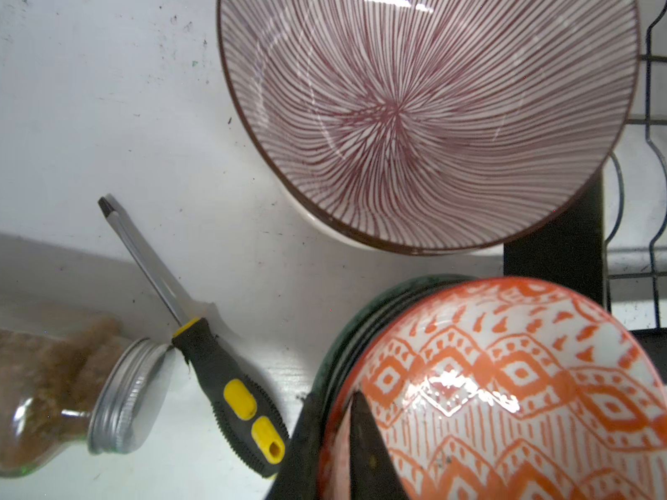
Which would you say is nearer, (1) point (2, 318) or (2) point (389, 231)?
(2) point (389, 231)

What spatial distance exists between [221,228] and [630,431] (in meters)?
0.19

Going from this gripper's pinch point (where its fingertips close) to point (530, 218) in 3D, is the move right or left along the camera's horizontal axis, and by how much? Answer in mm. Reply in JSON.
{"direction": "right", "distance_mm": 54}

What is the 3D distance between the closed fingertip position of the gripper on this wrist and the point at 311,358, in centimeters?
6.9

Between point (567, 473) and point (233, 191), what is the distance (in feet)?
0.63

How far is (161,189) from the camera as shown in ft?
0.49

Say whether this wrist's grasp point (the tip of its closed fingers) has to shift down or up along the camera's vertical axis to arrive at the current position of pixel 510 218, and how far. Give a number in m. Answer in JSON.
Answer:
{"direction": "up", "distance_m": 0.057}

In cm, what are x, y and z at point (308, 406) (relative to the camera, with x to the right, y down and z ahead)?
(-0.8, 4.4, 8.7)

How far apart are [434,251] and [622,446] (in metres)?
0.11

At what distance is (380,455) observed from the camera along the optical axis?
6.8cm

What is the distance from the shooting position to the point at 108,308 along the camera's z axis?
5.72 inches

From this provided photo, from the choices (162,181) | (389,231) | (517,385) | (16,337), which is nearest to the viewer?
(389,231)

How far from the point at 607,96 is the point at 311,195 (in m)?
0.09

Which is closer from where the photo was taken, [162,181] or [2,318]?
[2,318]

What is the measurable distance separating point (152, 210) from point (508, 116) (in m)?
0.17

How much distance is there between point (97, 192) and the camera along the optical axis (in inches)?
5.66

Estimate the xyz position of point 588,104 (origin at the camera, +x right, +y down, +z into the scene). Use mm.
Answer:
(76, -40, 83)

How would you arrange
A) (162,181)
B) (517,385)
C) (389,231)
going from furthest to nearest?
(162,181), (517,385), (389,231)

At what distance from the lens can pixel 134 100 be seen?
0.15 metres

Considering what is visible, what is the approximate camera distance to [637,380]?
0.329ft

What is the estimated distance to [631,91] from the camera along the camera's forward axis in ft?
0.25

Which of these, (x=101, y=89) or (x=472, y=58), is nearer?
(x=472, y=58)

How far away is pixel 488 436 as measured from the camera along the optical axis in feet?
0.43

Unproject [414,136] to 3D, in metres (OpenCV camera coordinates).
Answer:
(0.034, -0.045, 0.119)

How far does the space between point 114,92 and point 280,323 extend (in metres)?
0.14

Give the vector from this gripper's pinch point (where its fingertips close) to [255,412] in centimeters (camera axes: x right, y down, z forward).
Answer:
(-3.7, 2.5, 4.4)

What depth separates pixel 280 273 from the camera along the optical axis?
15.9cm
